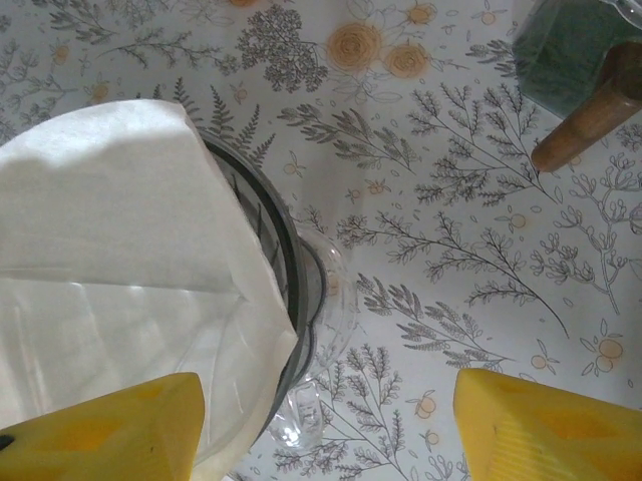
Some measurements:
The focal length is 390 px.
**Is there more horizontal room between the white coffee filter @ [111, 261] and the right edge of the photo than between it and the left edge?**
yes

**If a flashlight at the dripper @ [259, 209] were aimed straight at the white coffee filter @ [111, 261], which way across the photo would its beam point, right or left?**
left

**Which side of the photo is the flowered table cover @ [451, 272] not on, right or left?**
left

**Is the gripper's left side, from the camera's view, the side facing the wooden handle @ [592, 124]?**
no

